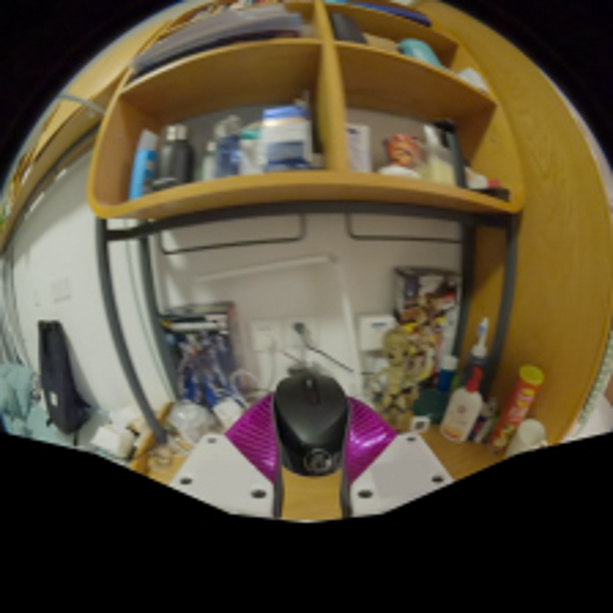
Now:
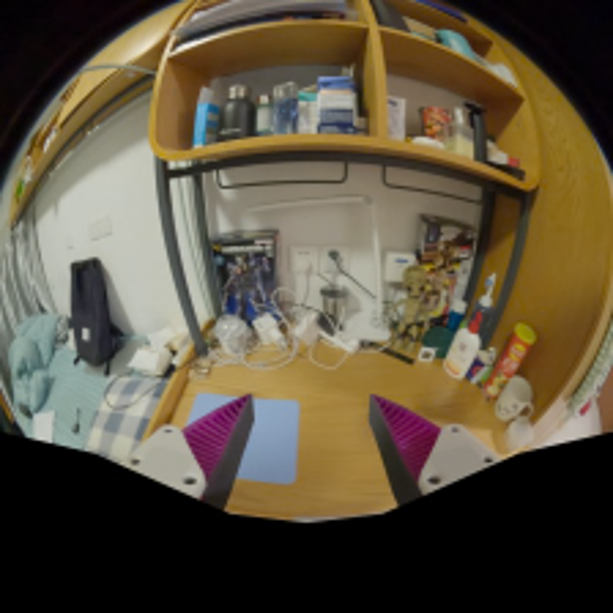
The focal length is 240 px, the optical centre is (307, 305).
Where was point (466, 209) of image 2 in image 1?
[445, 252]
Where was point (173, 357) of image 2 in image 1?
[136, 439]
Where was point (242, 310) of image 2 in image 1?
[201, 395]
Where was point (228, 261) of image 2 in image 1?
[179, 340]
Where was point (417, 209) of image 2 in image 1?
[390, 262]
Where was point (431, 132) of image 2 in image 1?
[399, 164]
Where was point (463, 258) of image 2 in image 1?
[448, 309]
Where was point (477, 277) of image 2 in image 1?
[465, 326]
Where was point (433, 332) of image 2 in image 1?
[424, 397]
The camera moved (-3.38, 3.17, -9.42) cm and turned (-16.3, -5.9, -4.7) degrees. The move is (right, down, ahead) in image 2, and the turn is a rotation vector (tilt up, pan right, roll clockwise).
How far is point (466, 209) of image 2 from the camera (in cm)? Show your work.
In image 1: (445, 252)
Lens distortion: too large to triangulate
Depth ≈ 58.7 cm
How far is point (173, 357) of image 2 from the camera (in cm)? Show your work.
In image 1: (136, 439)
Lens distortion: too large to triangulate
Depth ≈ 76.9 cm
